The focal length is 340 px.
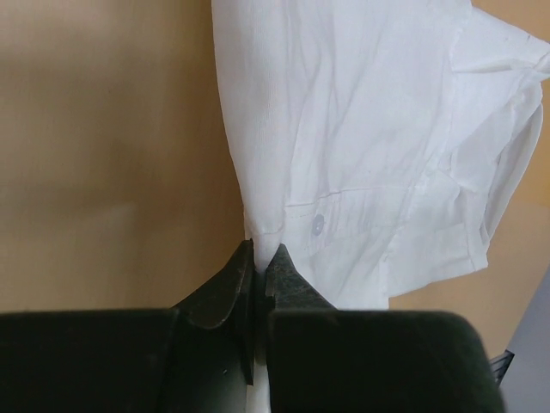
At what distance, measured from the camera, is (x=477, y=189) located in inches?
13.97

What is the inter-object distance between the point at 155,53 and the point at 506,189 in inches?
15.77

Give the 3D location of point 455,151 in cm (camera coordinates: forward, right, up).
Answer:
(30.0, 16.0, 5.3)

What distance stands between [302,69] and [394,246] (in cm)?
18.0

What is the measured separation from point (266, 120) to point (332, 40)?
69mm

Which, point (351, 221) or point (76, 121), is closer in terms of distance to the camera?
point (76, 121)

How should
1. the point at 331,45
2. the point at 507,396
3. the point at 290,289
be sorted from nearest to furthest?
the point at 290,289 → the point at 331,45 → the point at 507,396

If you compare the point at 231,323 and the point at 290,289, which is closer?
the point at 231,323

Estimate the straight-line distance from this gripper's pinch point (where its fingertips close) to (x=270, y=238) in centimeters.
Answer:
1.4

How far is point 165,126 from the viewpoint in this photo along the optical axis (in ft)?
0.533

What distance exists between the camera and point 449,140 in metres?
0.282

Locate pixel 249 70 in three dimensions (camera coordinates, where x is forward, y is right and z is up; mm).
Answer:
(150, -12, 63)

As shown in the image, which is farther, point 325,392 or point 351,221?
point 351,221

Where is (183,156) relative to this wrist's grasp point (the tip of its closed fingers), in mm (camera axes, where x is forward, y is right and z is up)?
(23, -42, 45)

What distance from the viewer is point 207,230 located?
19.6 centimetres

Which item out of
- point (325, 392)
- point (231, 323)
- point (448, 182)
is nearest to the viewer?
point (325, 392)

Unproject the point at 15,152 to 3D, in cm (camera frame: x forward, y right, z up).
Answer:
(13.4, -10.5, 2.4)

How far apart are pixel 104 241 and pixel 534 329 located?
0.872m

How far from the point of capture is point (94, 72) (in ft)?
0.455

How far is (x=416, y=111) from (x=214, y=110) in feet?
0.504

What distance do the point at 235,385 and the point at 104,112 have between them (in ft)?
0.423

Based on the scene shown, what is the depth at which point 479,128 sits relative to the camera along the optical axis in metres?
0.314

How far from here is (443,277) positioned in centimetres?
37.9

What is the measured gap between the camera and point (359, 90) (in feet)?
0.699

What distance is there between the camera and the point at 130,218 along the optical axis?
0.169m

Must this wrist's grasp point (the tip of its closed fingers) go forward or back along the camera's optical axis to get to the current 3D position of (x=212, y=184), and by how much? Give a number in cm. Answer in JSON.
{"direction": "forward", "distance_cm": 3.9}

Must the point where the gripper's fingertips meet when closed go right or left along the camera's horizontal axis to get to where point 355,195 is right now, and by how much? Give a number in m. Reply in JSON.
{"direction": "right", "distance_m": 0.061}
